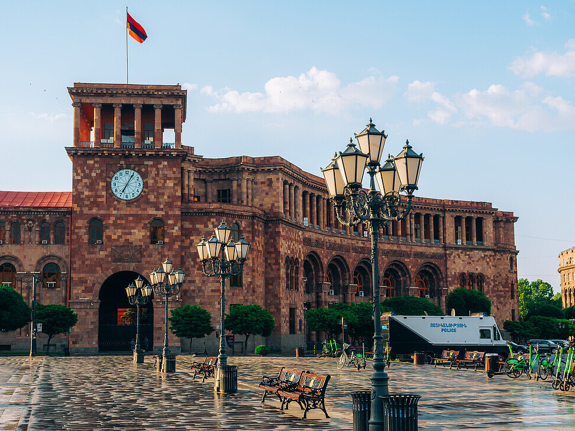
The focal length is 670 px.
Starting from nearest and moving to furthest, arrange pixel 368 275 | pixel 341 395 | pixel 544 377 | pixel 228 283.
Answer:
pixel 341 395 → pixel 544 377 → pixel 228 283 → pixel 368 275

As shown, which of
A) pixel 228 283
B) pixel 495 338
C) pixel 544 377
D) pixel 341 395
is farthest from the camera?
pixel 228 283

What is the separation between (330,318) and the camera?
185 ft

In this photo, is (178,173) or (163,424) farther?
(178,173)

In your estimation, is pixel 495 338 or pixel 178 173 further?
pixel 178 173

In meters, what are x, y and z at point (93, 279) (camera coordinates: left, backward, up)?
(15.59, -54.14, -5.15)

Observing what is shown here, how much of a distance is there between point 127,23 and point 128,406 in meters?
42.0

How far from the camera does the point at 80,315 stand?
53641mm

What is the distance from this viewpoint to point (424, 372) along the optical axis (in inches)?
1268

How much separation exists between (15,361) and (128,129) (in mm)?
24382

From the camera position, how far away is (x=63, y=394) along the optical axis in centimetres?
2109

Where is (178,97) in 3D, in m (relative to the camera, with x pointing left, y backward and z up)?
(9.31, -57.28, 10.01)

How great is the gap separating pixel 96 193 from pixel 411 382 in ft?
119

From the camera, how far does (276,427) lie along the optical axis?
1429 cm

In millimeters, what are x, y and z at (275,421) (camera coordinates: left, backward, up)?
(280, -15260, -4671)

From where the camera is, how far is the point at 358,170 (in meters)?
12.9

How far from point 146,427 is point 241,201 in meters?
47.5

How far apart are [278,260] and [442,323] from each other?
73.5ft

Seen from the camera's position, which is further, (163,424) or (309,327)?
(309,327)

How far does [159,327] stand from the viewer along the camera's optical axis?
53599mm

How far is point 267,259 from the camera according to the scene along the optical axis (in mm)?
59888

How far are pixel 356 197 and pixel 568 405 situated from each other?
992 cm

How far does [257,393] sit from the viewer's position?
70.8ft
